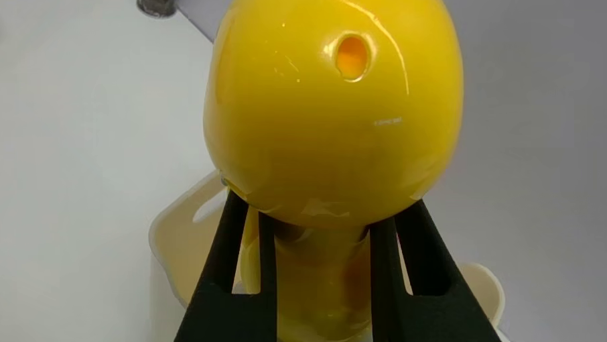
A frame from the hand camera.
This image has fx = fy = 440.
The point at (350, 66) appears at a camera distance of 72 mm.
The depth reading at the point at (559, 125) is 240 mm.
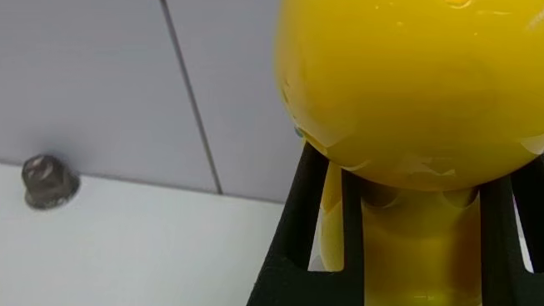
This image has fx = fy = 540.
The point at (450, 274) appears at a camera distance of 107 mm.
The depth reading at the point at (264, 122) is 334 mm.
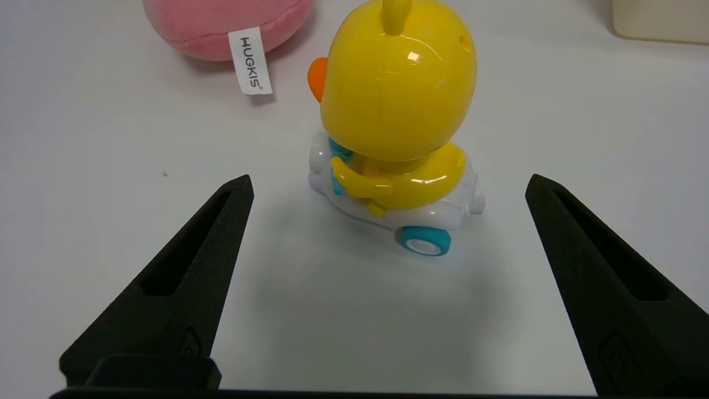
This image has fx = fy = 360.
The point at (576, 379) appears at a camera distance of 155 mm.
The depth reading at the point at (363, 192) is 156 mm.
